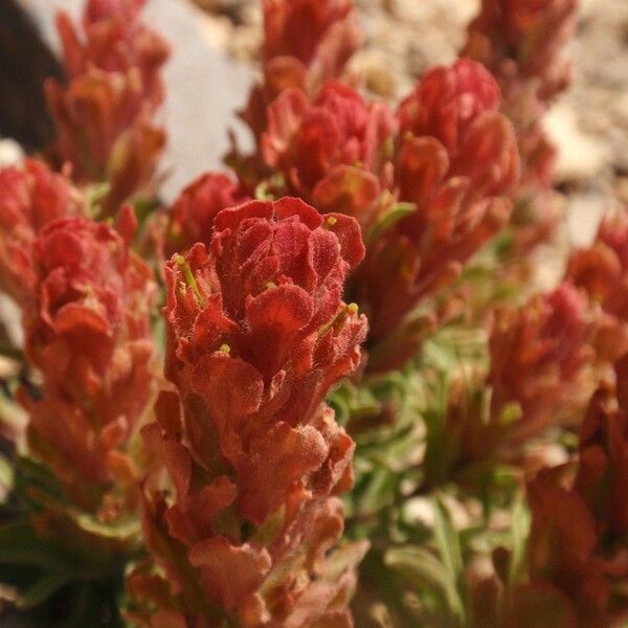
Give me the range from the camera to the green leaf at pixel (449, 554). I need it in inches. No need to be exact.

about 8 inches

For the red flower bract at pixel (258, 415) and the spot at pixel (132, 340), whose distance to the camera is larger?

the spot at pixel (132, 340)

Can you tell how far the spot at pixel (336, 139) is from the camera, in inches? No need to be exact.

about 7 inches

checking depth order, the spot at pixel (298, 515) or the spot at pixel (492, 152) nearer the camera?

the spot at pixel (298, 515)

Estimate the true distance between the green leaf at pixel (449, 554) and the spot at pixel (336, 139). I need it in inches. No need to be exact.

about 3 inches

